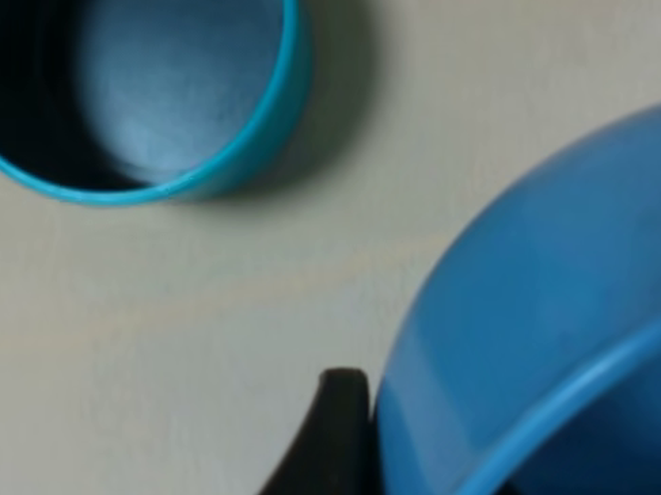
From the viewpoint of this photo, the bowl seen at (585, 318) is 7.1 cm away.
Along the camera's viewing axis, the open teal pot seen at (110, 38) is 30.7 cm out.
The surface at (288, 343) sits 30.9 cm from the camera.
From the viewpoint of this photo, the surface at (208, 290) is 31.1 cm away.
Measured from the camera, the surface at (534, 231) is 8.5 cm away.
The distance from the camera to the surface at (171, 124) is 30.6 cm.
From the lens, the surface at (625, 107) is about 29.2 cm away.
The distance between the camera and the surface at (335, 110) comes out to 30.3 cm.
